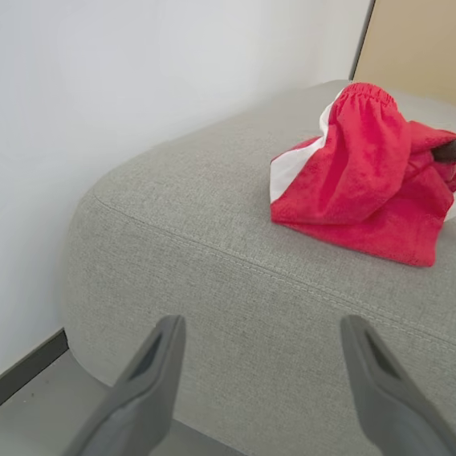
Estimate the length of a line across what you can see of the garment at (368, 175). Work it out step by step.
Physical size ≈ 11.8 cm
Endpoints: (342, 245), (396, 105)
Size in pixels = sqrt((396 - 342)^2 + (245 - 105)^2) = 150 px
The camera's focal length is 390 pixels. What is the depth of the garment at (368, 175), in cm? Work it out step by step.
Depth = focal length * physical size / size in pixels = 390 * 11.8 / 150 = 30.7 cm
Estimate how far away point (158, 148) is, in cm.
45.5
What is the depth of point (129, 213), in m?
0.361
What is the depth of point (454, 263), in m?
0.343
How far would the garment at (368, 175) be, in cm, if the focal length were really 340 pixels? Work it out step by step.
Depth = focal length * physical size / size in pixels = 340 * 11.8 / 150 = 26.7 cm
